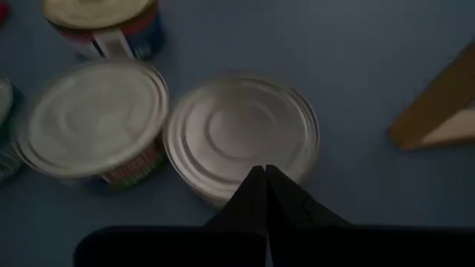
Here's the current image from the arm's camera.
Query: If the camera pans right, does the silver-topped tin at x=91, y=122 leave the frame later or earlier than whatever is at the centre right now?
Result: earlier
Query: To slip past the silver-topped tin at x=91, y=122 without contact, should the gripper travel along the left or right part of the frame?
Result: right
